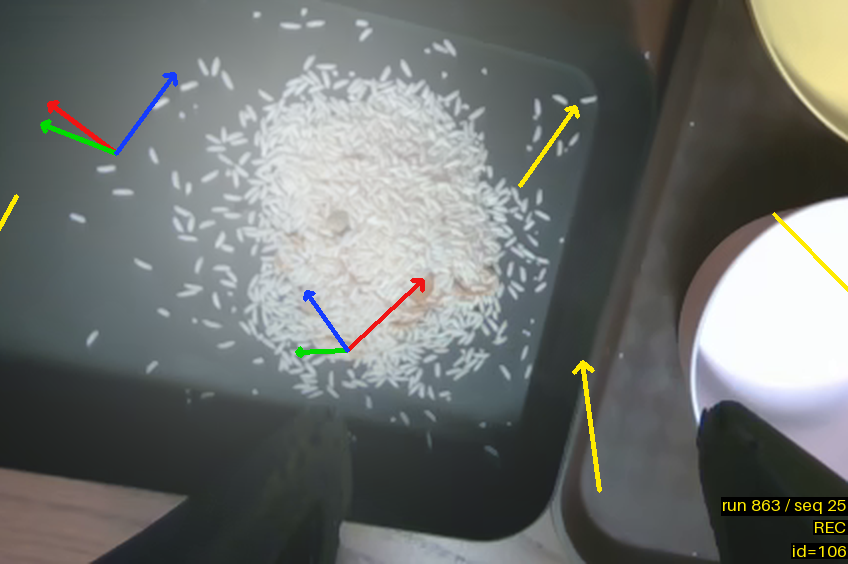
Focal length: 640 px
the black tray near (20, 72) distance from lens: 22.9cm
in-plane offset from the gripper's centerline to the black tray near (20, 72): left 18.0cm, then up 1.6cm
